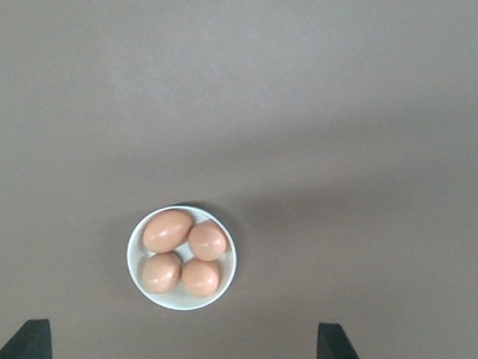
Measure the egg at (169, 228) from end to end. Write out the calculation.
True span ≈ 5.7 cm
Endpoints: (149, 249), (186, 212)
Span in pixels = √((186 − 149)² + (249 − 212)²) = 52 px
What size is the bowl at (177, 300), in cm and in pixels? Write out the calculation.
True span ≈ 12.1 cm
Endpoints: (127, 258), (236, 258)
Span in pixels = 236 − 127 = 109 px
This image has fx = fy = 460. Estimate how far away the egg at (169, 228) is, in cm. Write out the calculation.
Distance from the camera = focal length × true span ÷ span in pixels = 460 × 5.7 ÷ 52 = 50.4 cm
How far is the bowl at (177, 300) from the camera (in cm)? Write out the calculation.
Distance from the camera = focal length × true span ÷ span in pixels = 460 × 12.1 ÷ 109 = 51.1 cm
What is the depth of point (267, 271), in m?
0.536
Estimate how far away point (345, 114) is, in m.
0.499
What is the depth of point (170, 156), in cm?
52.1
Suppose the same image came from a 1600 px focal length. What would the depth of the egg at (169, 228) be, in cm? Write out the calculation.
Distance from the camera = focal length × true span ÷ span in pixels = 1600 × 5.7 ÷ 52 = 175.4 cm
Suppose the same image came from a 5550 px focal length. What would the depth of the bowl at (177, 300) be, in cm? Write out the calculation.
Distance from the camera = focal length × true span ÷ span in pixels = 5550 × 12.1 ÷ 109 = 616.1 cm
